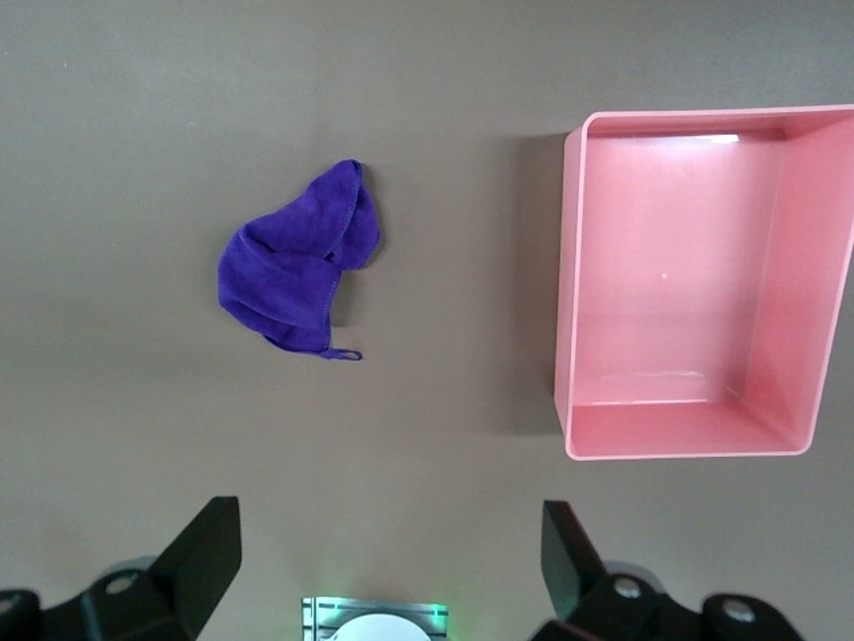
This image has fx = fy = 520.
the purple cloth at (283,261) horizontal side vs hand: Left.
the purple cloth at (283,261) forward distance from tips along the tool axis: 35 centimetres.
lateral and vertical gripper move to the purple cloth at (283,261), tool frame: Left 13 centimetres, up 8 centimetres.
